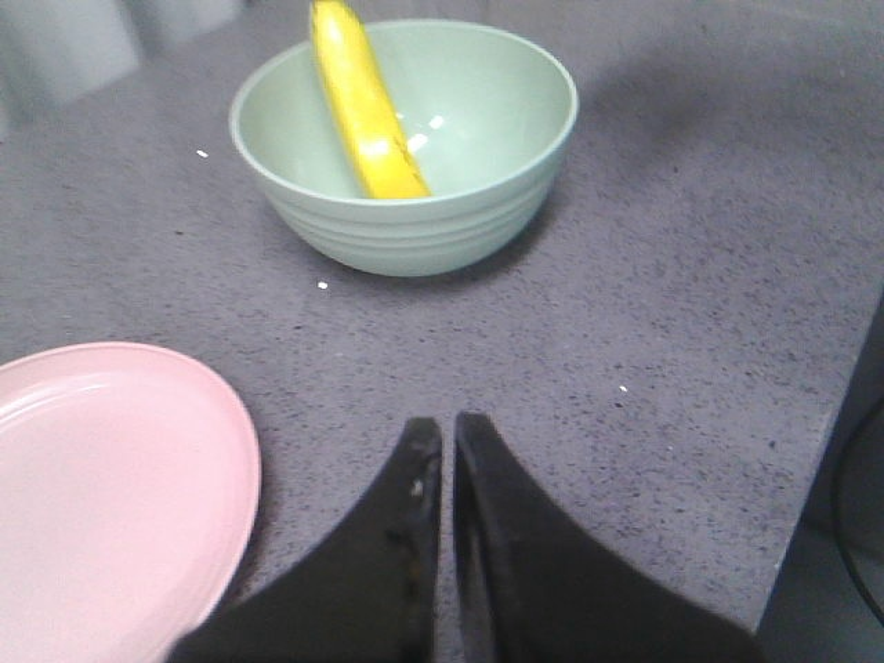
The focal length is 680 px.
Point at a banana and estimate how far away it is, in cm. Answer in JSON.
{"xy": [363, 111], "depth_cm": 42.3}
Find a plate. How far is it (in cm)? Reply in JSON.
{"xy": [130, 459], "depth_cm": 33.4}
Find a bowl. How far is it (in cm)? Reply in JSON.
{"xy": [486, 102], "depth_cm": 46.2}
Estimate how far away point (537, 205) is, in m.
0.376
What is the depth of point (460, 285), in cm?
41.6
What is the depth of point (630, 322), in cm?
38.9
